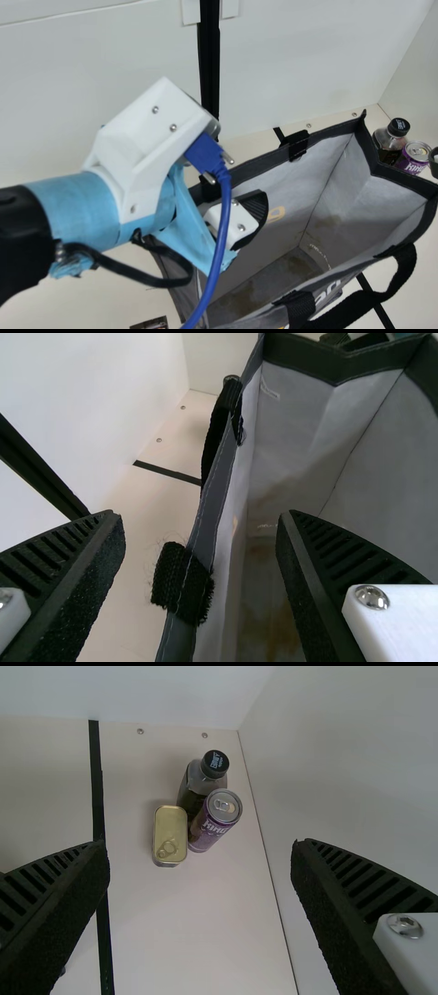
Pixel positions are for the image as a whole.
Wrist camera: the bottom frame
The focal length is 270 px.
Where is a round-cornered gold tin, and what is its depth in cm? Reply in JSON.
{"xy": [170, 834], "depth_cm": 45.2}
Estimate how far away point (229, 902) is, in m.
0.492
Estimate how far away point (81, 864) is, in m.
0.088
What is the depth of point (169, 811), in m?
0.464
